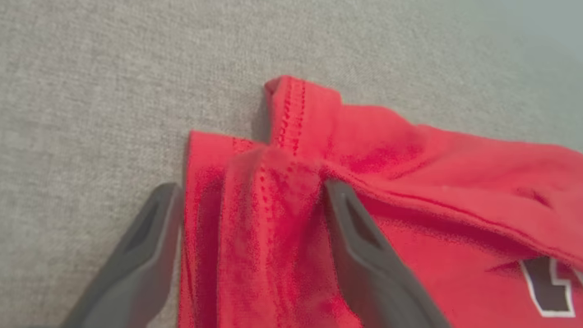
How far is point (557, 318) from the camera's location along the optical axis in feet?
0.531

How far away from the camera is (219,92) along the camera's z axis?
0.434 ft

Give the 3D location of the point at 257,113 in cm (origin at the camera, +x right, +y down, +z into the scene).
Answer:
(-1.1, -1.8, 13.7)

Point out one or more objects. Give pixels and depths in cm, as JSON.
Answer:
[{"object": "red hem", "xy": [261, 261], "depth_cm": 9.6}]

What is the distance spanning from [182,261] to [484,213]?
3.89 inches

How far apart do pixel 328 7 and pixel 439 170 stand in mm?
96

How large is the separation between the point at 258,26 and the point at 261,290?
0.348 ft

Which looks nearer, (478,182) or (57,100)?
(57,100)

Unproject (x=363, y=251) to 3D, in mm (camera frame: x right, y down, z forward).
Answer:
(15, 18, 86)

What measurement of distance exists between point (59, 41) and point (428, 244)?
129 millimetres

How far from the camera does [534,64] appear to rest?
1.083 ft

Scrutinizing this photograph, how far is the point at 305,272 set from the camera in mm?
110

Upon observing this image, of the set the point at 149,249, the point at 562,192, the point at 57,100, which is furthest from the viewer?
the point at 562,192

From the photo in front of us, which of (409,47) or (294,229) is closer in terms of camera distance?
(294,229)

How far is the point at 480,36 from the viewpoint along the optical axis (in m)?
0.289

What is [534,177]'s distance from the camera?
6.76 inches

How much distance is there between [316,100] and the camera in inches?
5.19

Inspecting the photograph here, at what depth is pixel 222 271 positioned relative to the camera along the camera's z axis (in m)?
0.097
